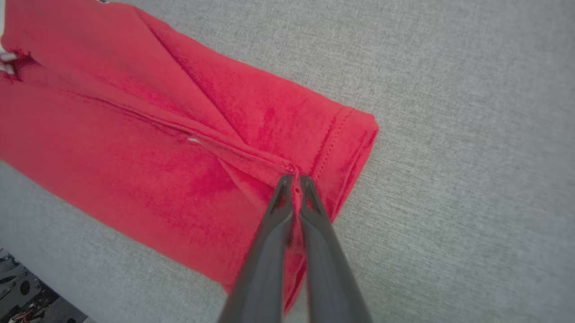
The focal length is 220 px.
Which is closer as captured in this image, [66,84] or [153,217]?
[153,217]

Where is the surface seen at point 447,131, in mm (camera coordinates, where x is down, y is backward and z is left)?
(-16, -123, -92)

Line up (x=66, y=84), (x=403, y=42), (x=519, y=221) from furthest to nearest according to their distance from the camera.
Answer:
1. (x=66, y=84)
2. (x=403, y=42)
3. (x=519, y=221)

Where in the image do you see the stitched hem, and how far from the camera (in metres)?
[334,134], 0.118 metres

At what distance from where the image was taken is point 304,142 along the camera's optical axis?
0.12 meters

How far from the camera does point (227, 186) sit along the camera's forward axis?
0.13 metres

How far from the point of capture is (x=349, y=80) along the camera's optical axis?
0.14 meters

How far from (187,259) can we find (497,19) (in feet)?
0.81

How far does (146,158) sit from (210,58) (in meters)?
0.08

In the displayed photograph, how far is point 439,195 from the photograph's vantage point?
0.12 metres

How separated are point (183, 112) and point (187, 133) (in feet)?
0.04

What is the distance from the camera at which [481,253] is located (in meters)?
0.11

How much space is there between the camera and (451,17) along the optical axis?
13.7 centimetres

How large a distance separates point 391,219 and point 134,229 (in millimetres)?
157

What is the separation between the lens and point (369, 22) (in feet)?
0.47

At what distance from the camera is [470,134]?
0.12 m

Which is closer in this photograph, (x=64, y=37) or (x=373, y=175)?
(x=373, y=175)

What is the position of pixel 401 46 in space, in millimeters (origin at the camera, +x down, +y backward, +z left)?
(-71, -136, -73)
